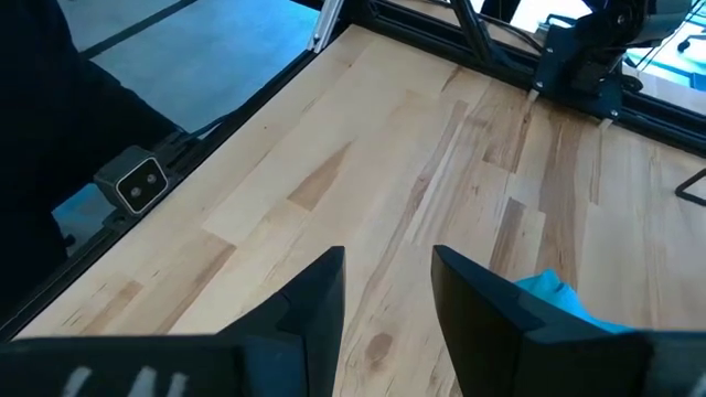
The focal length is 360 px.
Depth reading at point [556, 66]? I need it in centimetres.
53.8
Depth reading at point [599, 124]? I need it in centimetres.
51.8
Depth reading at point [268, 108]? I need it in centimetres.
44.9
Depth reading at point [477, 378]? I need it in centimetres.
7.5
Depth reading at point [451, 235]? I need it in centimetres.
37.2
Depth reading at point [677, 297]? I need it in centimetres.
36.2
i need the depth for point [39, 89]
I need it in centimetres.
57.5
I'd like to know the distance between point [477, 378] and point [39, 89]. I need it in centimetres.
77.3
